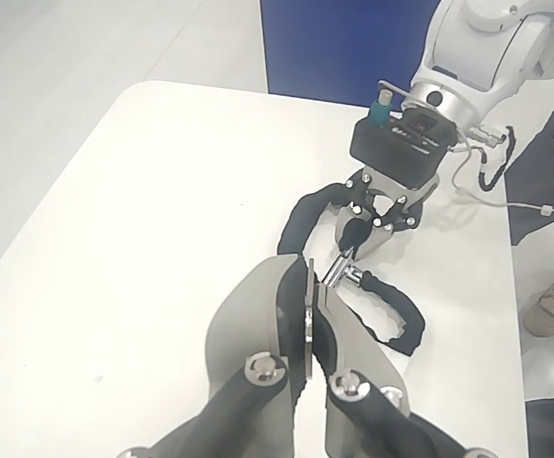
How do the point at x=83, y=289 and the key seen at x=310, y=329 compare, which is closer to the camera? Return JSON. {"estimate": "key seen at x=310, y=329"}
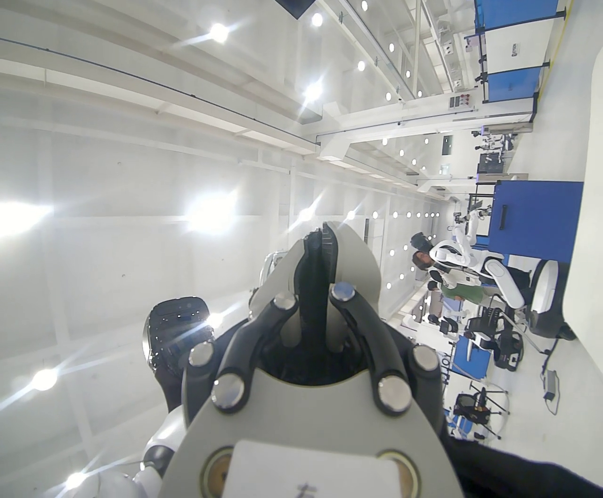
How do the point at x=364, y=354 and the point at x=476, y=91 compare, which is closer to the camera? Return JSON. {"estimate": "point at x=364, y=354"}
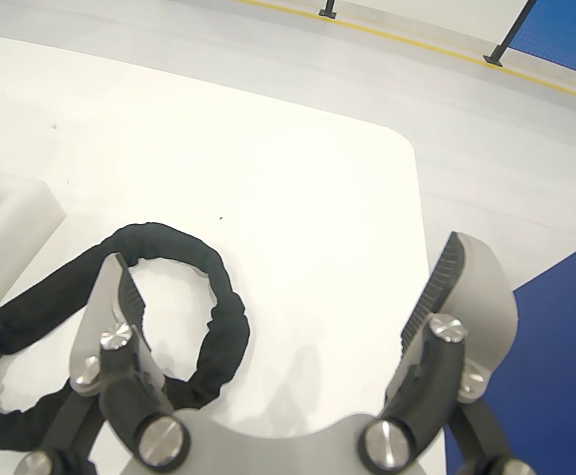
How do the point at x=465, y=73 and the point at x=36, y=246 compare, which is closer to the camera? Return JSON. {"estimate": "point at x=36, y=246"}
